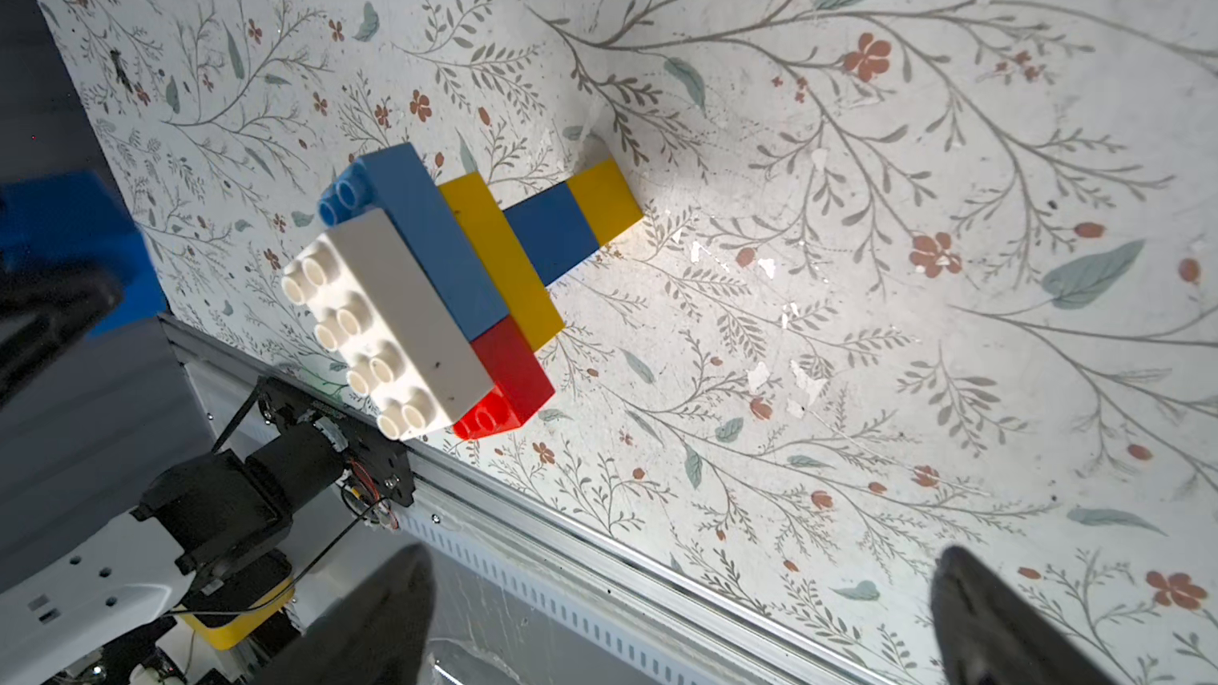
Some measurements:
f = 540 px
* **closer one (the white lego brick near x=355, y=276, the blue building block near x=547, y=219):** the white lego brick
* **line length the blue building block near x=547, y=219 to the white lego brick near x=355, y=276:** 8 cm
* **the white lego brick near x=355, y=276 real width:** 3 cm
